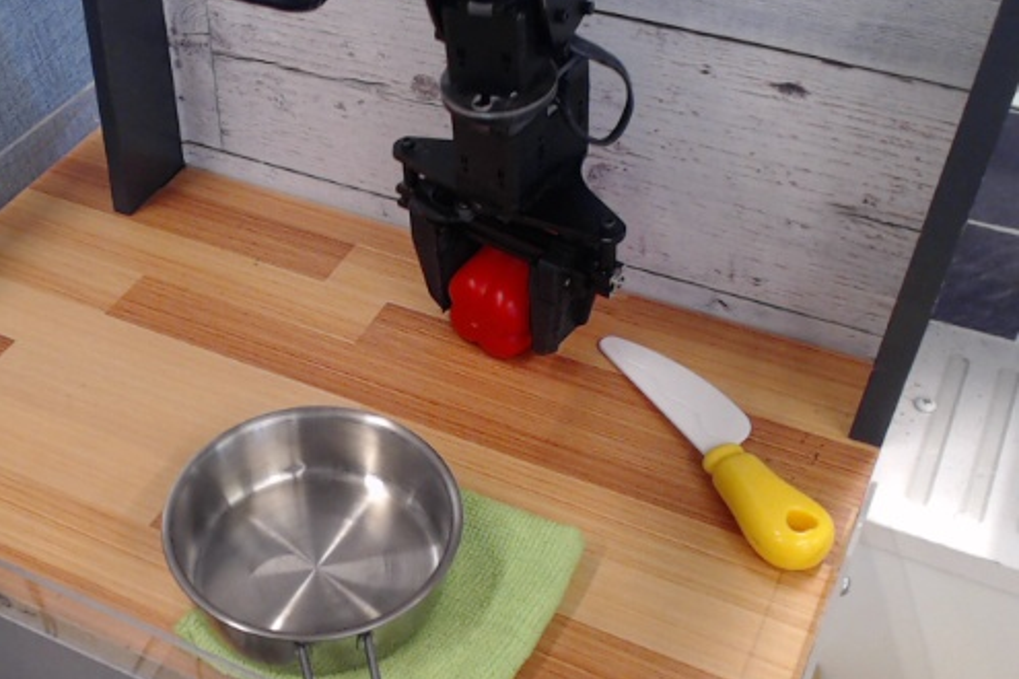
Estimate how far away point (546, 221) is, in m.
0.45
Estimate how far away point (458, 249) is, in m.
0.51
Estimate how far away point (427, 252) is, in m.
0.50
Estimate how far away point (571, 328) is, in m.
0.49
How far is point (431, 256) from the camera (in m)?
0.50
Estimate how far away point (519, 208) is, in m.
0.45
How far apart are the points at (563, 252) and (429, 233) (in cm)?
5.8
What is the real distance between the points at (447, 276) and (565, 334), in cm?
5.9
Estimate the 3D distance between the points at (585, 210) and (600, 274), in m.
0.02
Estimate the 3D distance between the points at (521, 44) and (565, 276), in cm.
8.7
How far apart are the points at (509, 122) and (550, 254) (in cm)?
6.0
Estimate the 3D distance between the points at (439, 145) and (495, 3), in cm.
9.0
